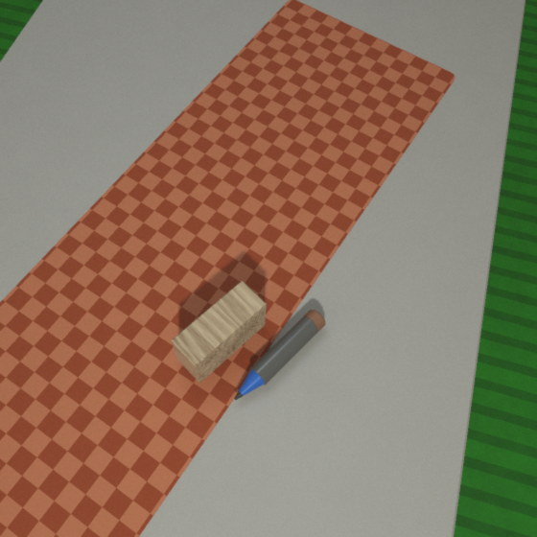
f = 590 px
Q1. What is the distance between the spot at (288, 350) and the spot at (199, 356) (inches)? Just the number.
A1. 3

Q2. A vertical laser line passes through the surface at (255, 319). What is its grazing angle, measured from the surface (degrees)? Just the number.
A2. 1

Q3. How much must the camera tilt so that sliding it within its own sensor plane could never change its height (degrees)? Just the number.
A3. 27

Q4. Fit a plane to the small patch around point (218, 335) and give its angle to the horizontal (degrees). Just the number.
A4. 0

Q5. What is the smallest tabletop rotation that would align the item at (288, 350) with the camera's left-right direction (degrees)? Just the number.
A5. 46

